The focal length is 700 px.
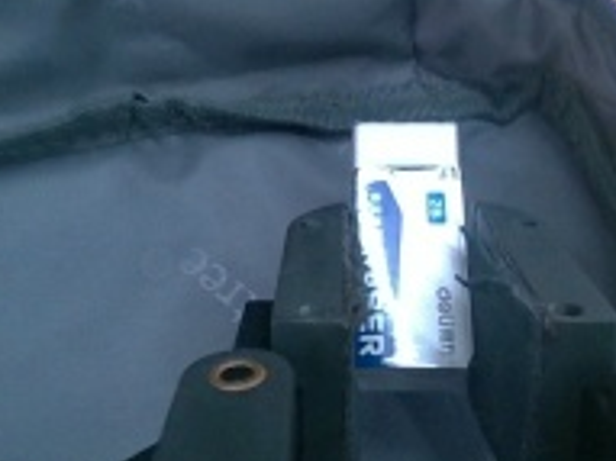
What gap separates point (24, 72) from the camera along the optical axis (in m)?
0.15

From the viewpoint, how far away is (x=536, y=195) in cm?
14.0

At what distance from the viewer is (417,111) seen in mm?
148

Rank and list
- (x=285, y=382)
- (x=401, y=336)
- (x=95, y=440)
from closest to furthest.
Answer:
(x=285, y=382) → (x=401, y=336) → (x=95, y=440)

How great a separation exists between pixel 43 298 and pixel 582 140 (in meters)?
0.11

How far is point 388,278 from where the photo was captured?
10.0cm

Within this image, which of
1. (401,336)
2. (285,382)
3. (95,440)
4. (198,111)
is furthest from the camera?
(198,111)

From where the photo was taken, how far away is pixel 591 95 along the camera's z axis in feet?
0.44

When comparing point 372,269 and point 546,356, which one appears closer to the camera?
point 546,356

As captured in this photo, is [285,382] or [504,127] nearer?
[285,382]

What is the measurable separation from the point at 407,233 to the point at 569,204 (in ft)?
0.16

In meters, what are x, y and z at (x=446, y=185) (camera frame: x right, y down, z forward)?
(0.022, -0.007, 0.110)

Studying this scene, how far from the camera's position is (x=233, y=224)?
5.49 inches

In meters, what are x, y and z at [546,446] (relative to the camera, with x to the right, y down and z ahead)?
(0.026, 0.024, 0.076)

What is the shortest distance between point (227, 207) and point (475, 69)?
6.2 cm

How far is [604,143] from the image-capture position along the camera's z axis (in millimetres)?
135

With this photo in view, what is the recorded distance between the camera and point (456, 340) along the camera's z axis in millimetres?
95

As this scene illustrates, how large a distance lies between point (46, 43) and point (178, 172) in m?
0.04

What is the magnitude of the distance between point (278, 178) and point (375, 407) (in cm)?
5.7

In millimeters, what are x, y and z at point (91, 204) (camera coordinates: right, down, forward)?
(-43, -5, 142)

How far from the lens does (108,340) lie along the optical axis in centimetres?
13.0

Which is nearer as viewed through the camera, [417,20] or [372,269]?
[372,269]

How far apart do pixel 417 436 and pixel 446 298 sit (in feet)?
0.07
